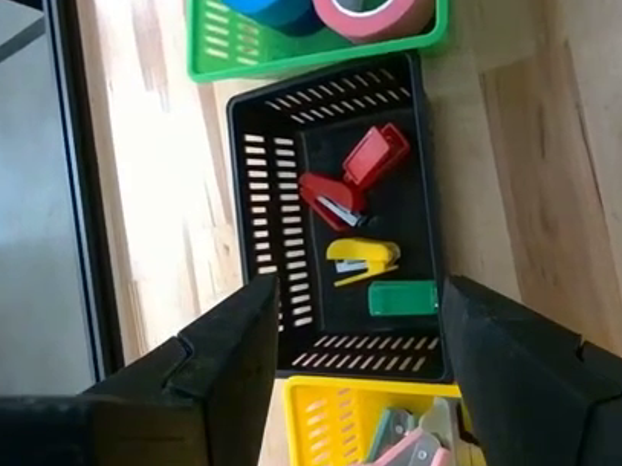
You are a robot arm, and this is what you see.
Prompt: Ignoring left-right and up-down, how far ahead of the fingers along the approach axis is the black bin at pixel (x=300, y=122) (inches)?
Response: 8.0 inches.

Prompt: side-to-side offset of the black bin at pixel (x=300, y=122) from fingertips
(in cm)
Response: Left by 2.2 centimetres.

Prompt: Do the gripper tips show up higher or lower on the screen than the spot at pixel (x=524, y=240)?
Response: Lower.

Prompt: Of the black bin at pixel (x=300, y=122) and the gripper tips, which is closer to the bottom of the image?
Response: The gripper tips.

